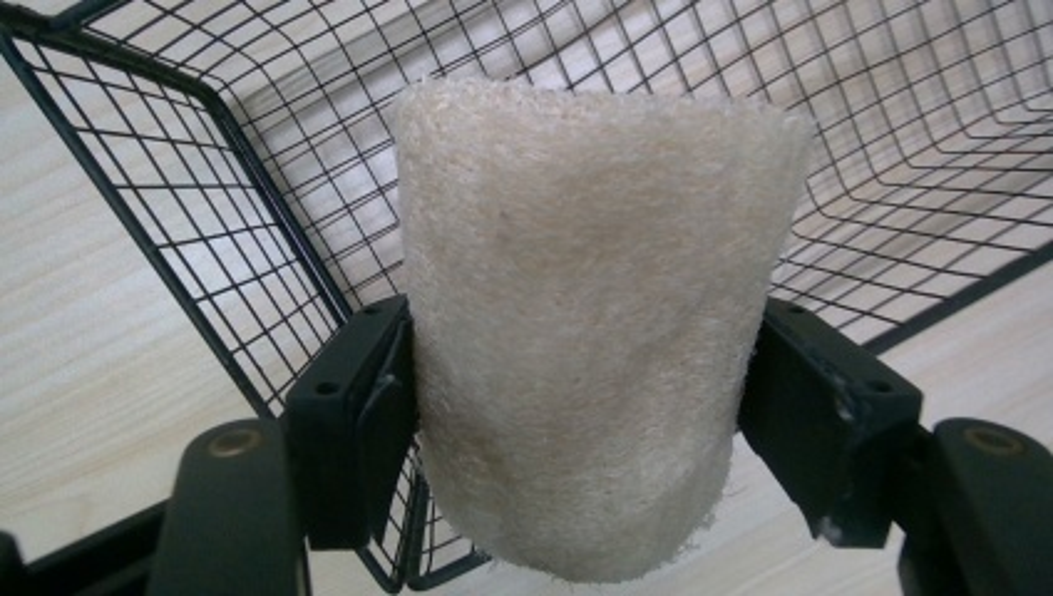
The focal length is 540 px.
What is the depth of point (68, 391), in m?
0.19
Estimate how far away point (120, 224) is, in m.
0.18
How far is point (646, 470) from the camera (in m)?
0.08
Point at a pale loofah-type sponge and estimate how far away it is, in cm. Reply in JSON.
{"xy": [597, 204], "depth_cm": 6.2}
